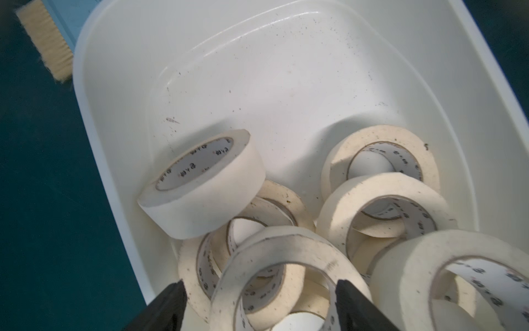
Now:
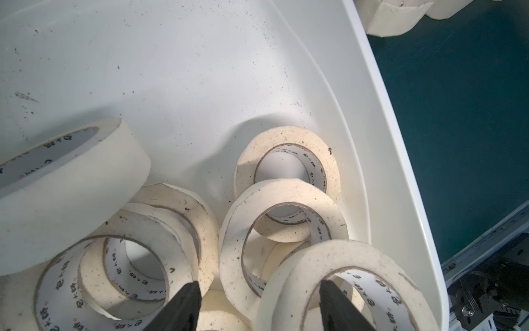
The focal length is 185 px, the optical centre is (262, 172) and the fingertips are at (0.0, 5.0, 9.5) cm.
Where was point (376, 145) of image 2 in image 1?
[490, 137]
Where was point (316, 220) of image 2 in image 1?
[418, 214]
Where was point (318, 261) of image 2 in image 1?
[438, 247]
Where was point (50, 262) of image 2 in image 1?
[205, 235]
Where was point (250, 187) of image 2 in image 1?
[345, 183]
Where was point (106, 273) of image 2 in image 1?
[228, 250]
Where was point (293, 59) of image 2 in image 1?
[379, 62]
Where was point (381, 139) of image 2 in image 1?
[498, 130]
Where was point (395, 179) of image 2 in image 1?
[519, 173]
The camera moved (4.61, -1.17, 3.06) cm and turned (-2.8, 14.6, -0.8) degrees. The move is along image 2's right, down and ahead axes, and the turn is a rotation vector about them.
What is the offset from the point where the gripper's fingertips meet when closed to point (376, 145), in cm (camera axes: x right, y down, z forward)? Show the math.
Same point in image 1: (490, 137)
Lens distortion: small
Corrected for the turn = (490, 137) rotated by (2.8, -14.6, 0.8) degrees = (400, 139)
Disparity in x = 400 − 376 = 24 px
Pixels from centre = 400 − 262 = 138 px
Depth = (focal length × move right − pixels from centre × move ahead) / disparity = (185 × 4.61 − 138 × 3.06) / 24 = (852.85 − 422.28) / 24 = 430.57 / 24 = 17.9 cm
Right of the camera = (x − centre x) × depth / focal length = (376 − 262) × 17.9 / 185 = 11.0 cm
Down from the camera = (y − centre y) × depth / focal length = (145 − 172) × 17.9 / 185 = -2.6 cm
Offset = (right, down, depth) − fingertips = (11.0, -2.6, 17.9) − (0.0, 5.0, 9.5) = (11.0, -7.6, 8.4) cm
Between the fingers? no
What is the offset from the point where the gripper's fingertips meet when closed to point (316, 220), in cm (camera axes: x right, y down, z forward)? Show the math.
Same point in image 1: (418, 214)
Lens distortion: small
Corrected for the turn = (418, 214) rotated by (2.8, -14.6, 0.8) degrees = (349, 200)
Disparity in x = 349 − 316 = 33 px
Pixels from centre = 349 − 262 = 87 px
Depth = (focal length × move right − pixels from centre × move ahead) / disparity = (185 × 4.61 − 87 × 3.06) / 33 = (852.85 − 266.22) / 33 = 586.63 / 33 = 17.8 cm
Right of the camera ≈ 5.2 cm
Down from the camera ≈ 4.3 cm
Offset = (right, down, depth) − fingertips = (5.2, 4.3, 17.8) − (0.0, 5.0, 9.5) = (5.2, -0.7, 8.3) cm
Between the fingers? no
